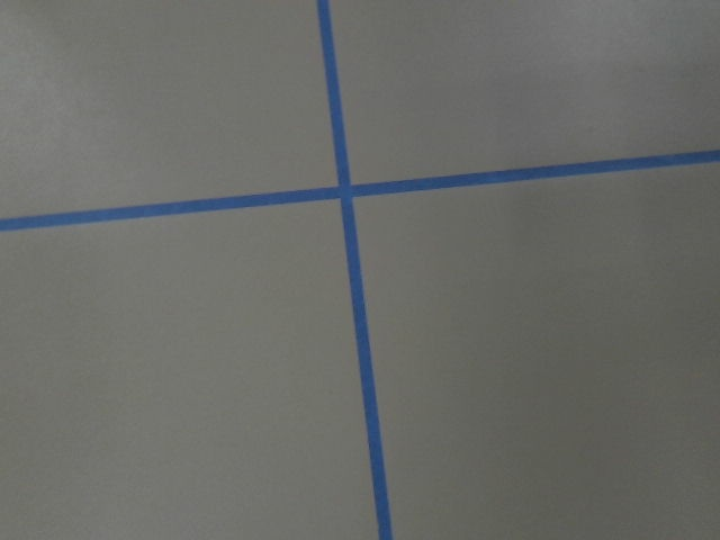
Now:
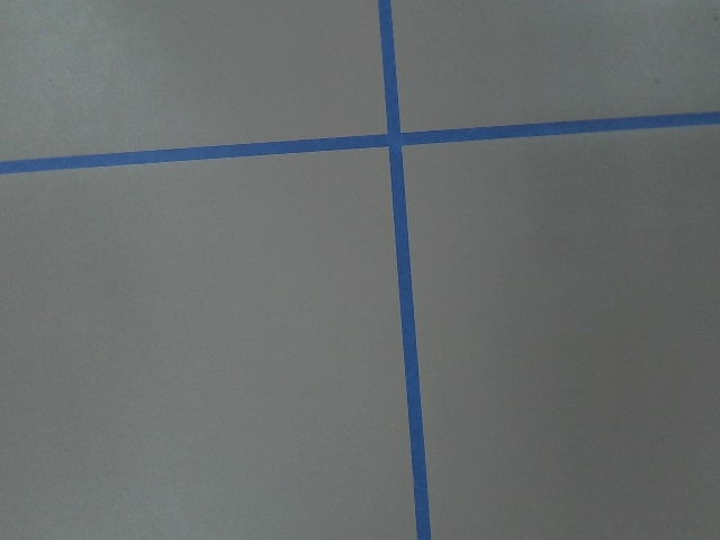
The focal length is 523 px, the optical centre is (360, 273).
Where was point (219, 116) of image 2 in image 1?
[172, 174]
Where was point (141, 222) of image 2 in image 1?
[94, 281]
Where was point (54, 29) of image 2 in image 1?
[2, 92]
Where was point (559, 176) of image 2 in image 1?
[504, 222]
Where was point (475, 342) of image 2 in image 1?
[431, 387]
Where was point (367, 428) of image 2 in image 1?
[328, 478]
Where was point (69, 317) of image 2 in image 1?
[21, 382]
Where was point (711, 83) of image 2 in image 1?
[641, 130]
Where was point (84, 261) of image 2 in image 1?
[37, 323]
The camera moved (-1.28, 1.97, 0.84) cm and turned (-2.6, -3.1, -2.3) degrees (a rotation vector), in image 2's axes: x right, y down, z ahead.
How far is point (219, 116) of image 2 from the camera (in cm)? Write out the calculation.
In image 1: (172, 174)
Lens distortion: small
Corrected for the turn = (172, 174) rotated by (2.6, 3.1, 2.3) degrees = (206, 144)
Parallax in y = 144 − 116 = 28 px
Pixels from centre = 144 − 273 = -129 px
Depth = (focal length × move down − pixels from centre × move ahead) / parallax = (523 × 1.97 − (-129) × 0.84) / 28 = (1030.31 − (-108.36)) / 28 = 1138.67 / 28 = 40.7 cm
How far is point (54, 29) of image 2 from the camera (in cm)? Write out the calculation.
In image 1: (2, 92)
Lens distortion: small
Corrected for the turn = (2, 92) rotated by (2.6, 3.1, 2.3) degrees = (44, 58)
Parallax in y = 58 − 29 = 29 px
Pixels from centre = 58 − 273 = -215 px
Depth = (focal length × move down − pixels from centre × move ahead) / parallax = (523 × 1.97 − (-215) × 0.84) / 29 = (1030.31 − (-180.6)) / 29 = 1210.91 / 29 = 41.8 cm
